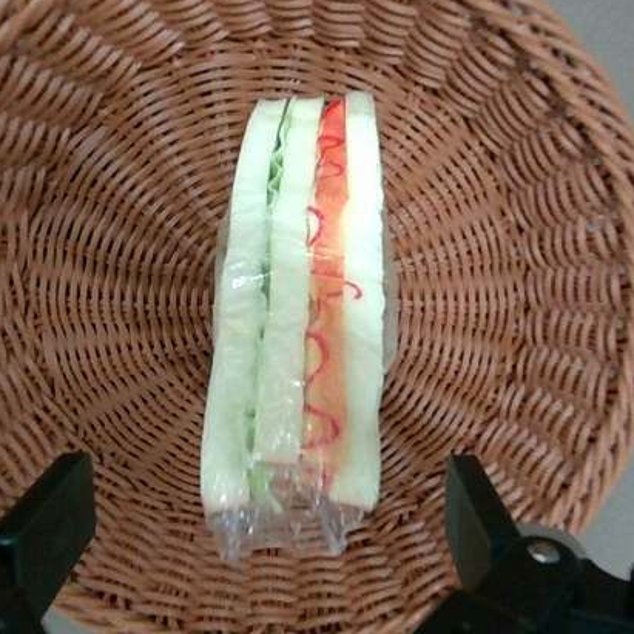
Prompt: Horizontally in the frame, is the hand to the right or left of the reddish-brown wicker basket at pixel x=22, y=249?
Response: right

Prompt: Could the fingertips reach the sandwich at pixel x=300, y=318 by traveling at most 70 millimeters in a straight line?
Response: Yes.

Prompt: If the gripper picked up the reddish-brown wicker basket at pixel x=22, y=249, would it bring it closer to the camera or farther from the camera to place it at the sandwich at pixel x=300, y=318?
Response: closer

